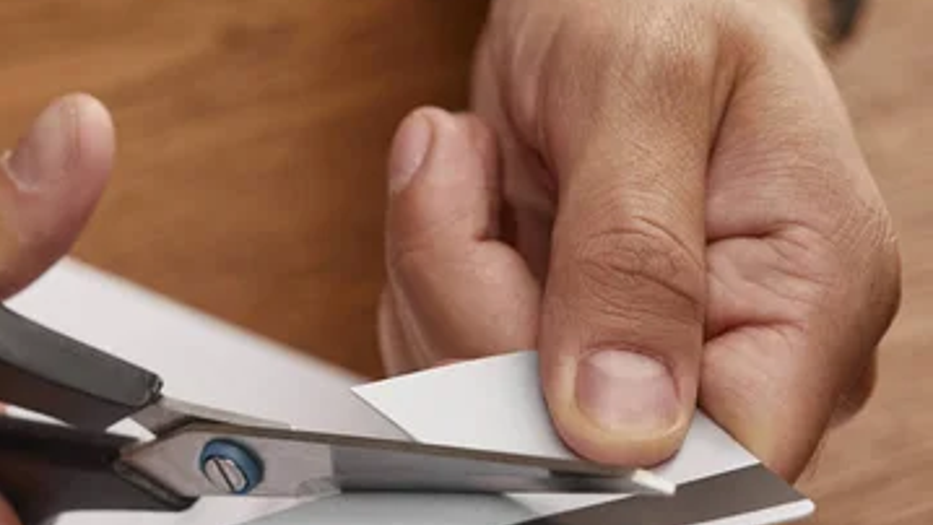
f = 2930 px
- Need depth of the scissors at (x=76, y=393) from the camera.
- I'd estimate 48.7 centimeters.
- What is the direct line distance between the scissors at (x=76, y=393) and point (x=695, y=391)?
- Close to 10.1 centimeters.
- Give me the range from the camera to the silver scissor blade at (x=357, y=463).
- About 45.4 centimeters from the camera.
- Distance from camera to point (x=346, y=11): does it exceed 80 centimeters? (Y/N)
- N
